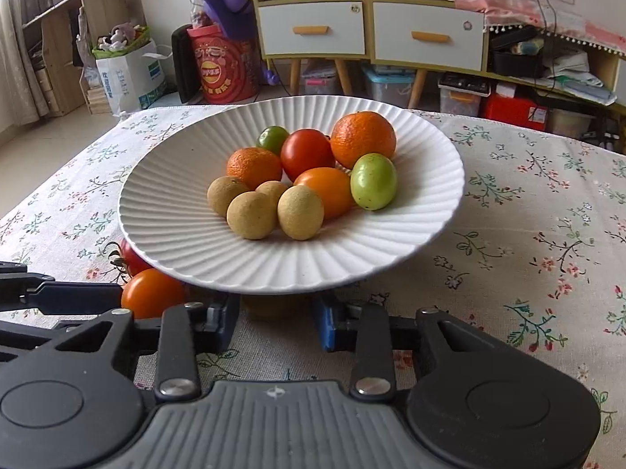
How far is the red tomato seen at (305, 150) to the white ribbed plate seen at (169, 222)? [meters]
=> Approximately 0.095 meters.
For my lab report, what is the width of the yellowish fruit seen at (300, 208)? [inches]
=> Approximately 0.9 inches.
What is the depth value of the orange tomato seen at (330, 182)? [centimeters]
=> Approximately 18.5 centimeters.
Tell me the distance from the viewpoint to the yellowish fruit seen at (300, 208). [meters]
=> Approximately 0.164 meters.
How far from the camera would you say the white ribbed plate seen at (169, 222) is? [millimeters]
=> Approximately 180 millimeters.
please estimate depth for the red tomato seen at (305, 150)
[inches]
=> Approximately 8.2 inches.
